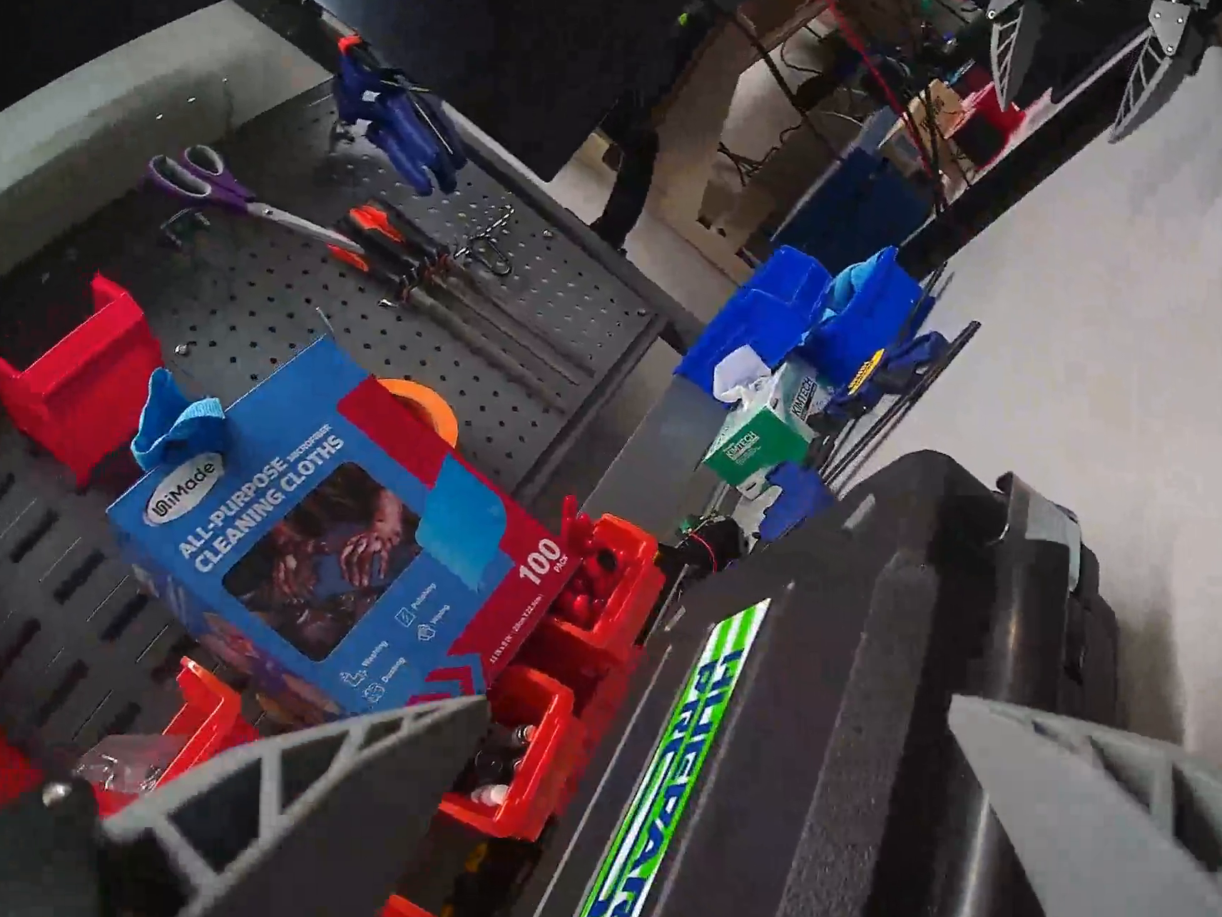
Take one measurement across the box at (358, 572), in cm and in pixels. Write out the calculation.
True size ≈ 21.6 cm
Edges: (221, 450), (486, 686)
Size in pixels = √((486 − 221)² + (686 − 450)²) = 355 px
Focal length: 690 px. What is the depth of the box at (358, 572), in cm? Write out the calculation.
Depth = focal length × true size / size in pixels = 690 × 21.6 / 355 = 42.0 cm
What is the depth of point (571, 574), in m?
0.494
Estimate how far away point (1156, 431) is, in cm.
31.8
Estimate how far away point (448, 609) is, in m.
0.433
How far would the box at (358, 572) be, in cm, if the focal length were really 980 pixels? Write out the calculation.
Depth = focal length × true size / size in pixels = 980 × 21.6 / 355 = 59.6 cm
